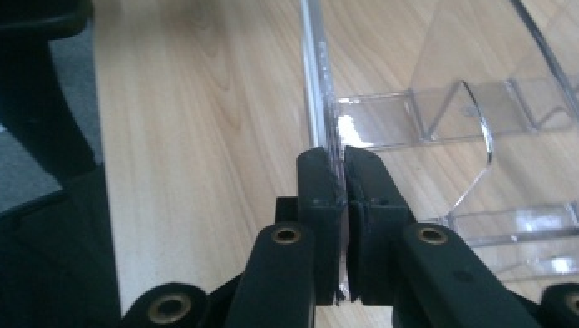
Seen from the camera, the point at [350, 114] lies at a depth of 27 cm.
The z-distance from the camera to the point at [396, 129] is 26 cm.
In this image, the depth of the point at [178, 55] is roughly 31 cm.
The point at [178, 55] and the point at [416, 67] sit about 20 cm from each other.
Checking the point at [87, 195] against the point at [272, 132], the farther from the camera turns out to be the point at [87, 195].
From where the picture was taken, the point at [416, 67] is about 28 cm away.
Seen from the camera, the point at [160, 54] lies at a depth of 31 cm.
